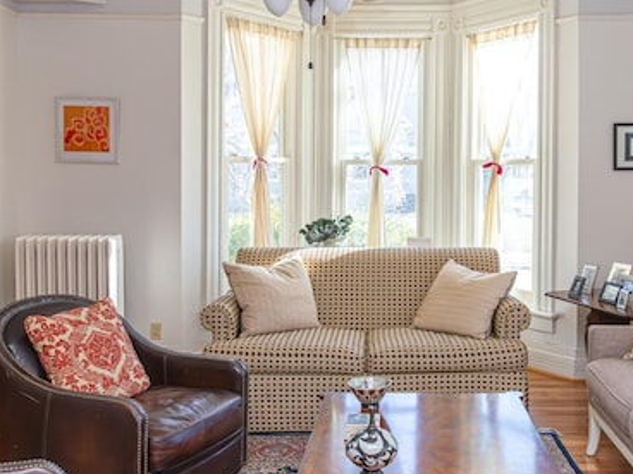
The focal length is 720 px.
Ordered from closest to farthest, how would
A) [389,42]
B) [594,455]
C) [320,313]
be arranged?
[594,455] < [320,313] < [389,42]

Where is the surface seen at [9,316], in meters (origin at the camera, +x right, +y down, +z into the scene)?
(-1.20, 0.31, 3.01)

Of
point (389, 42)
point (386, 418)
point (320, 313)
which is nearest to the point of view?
point (386, 418)

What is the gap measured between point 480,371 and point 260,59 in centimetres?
284

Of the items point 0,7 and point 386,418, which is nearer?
point 386,418

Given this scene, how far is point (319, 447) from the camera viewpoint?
7.80 feet

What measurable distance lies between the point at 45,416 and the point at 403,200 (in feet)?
11.1

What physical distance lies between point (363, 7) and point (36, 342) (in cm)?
357

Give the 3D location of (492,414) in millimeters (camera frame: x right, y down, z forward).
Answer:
(657, 662, 2650)

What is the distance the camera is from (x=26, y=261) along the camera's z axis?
4.58 metres

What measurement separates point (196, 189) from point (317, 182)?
103 centimetres

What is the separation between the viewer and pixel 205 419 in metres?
2.85

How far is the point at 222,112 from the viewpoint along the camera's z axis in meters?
5.01

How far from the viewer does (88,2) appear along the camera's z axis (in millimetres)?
4687

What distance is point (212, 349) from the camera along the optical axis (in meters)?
3.77

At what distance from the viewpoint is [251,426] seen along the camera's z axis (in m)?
3.76

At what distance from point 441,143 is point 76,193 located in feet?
8.42

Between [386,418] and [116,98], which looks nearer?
[386,418]

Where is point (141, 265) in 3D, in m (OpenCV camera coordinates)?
(-1.11, 0.18, 4.82)

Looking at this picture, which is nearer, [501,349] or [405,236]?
[501,349]

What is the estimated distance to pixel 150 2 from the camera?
4710 mm

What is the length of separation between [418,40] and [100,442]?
3.85m

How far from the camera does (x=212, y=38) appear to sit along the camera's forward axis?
4.87m
